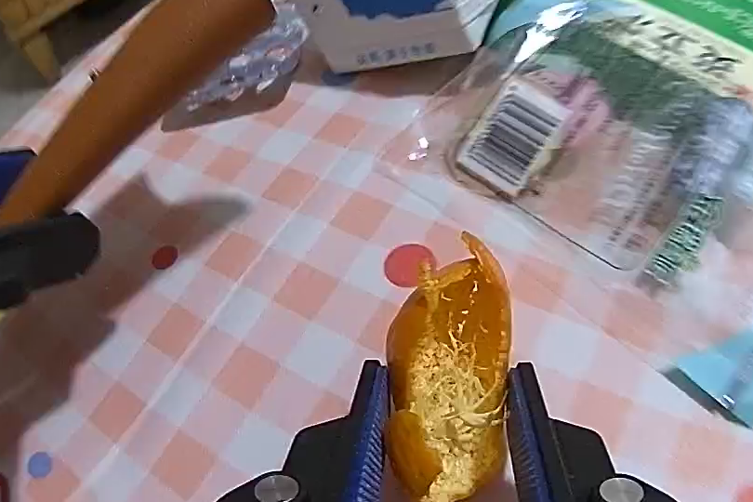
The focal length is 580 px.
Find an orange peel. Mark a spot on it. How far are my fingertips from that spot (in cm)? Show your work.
Where the fingertips would meet: at (452, 399), depth ≈ 12.9 cm
Orange peel: at (455, 391), depth ≈ 10.9 cm
Ahead = object depth - fingertip depth = 10.9 - 12.9 = -2.0 cm
Right of the fingertips ≈ 0.0 cm
Down from the fingertips ≈ -0.7 cm
Total distance = sqrt(ahead^2 + right^2 + down^2) = sqrt((-2.0)^2 + 0.0^2 + (-0.7)^2) = 2.1 cm
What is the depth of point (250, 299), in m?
0.16
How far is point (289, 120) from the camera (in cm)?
20.6
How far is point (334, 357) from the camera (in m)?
0.15
